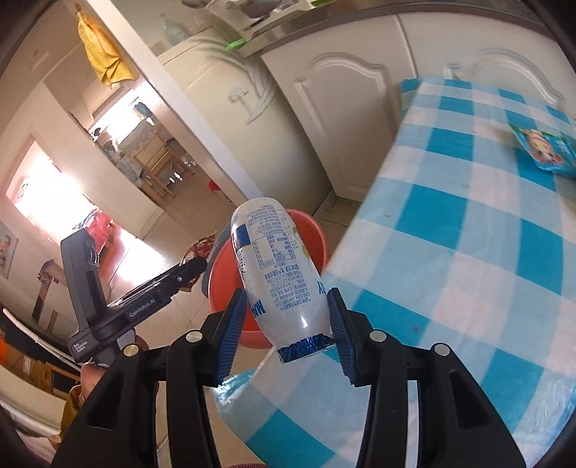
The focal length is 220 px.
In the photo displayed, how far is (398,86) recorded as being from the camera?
13.98 inches

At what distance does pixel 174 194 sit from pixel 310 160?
6.831ft

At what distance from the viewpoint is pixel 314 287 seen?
0.107 metres

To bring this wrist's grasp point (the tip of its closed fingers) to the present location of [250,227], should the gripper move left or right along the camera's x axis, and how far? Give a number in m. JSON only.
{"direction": "left", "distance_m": 0.022}

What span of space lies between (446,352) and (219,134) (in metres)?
0.682

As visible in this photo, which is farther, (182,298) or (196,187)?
(196,187)

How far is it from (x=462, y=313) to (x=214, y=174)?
2.500 ft

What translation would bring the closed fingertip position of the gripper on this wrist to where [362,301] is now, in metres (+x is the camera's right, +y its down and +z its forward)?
(0.052, 0.009, 0.021)

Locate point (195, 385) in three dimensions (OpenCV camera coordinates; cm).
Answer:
(-2.8, 4.4, 5.1)

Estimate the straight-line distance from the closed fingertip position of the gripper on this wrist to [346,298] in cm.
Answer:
5.1

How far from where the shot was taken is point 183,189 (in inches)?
89.13

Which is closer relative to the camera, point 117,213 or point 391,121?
point 391,121

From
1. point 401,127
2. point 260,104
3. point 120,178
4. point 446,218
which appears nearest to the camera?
point 446,218

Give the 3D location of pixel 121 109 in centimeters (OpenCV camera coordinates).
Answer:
(-265.8, -203.9, 229.9)

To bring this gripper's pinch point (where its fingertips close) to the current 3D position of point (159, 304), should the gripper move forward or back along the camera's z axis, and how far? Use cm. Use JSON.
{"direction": "forward", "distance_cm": 2.8}

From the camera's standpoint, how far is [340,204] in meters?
1.001

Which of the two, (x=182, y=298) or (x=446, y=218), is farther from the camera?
(x=182, y=298)

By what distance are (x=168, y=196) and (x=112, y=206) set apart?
743mm

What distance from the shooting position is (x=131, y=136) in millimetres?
1639

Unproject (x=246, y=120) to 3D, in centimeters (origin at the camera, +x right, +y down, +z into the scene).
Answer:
(-13.8, -37.3, 62.3)

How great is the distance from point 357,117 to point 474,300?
0.542m

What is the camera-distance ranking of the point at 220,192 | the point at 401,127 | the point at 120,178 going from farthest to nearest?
the point at 120,178, the point at 220,192, the point at 401,127

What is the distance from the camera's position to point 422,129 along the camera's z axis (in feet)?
0.709

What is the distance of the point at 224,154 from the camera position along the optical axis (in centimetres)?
57.8

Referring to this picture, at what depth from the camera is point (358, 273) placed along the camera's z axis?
0.539 ft

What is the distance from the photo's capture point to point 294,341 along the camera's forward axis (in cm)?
9.5

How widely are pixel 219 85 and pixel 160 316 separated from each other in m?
1.364
